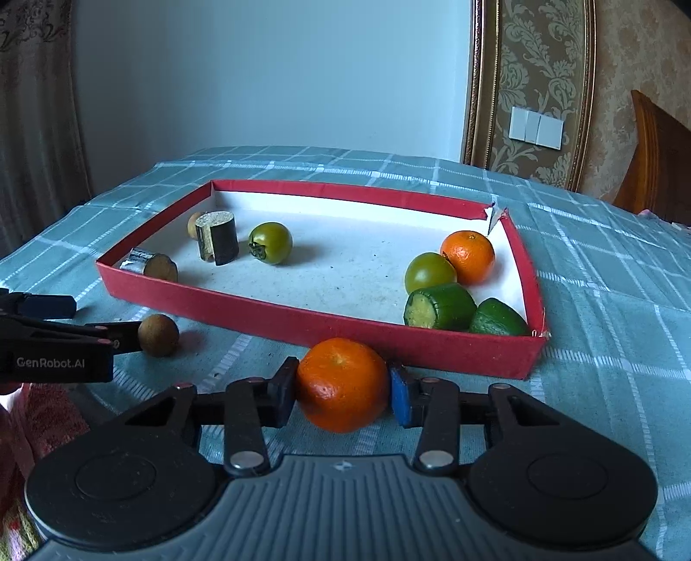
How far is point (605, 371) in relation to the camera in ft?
0.535

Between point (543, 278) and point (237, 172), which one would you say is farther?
point (237, 172)

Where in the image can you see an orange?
(342, 384)

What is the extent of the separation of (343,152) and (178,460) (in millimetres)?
631

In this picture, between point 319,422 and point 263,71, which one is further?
point 263,71

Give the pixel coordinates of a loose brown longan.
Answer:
[158, 335]

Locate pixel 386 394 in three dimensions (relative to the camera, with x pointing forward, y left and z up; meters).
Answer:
(0.122, -0.017, -0.042)

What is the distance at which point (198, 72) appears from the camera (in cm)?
70.5

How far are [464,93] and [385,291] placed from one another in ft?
2.374

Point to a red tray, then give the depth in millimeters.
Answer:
[277, 317], 173 millimeters

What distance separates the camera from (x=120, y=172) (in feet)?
2.819

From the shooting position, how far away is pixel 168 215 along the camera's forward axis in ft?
0.928

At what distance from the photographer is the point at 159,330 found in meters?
0.168

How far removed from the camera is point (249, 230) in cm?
30.5

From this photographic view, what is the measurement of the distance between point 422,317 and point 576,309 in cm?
15.5

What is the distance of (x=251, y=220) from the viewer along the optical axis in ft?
1.056

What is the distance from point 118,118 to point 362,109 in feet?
2.574

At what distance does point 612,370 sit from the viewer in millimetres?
162

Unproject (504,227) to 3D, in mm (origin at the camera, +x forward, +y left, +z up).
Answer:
(276, -153, 57)

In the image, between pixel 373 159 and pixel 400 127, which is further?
pixel 400 127
